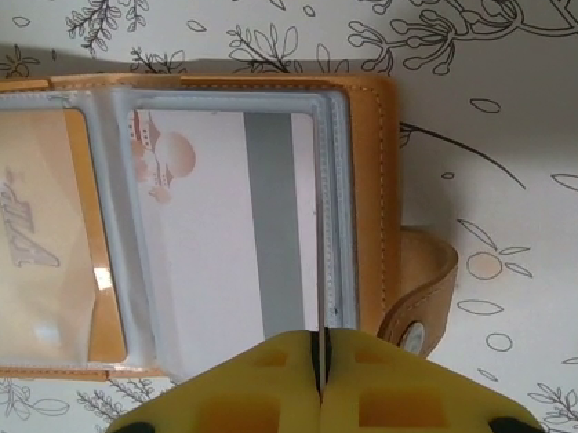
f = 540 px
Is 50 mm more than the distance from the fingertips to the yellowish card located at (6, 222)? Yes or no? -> No
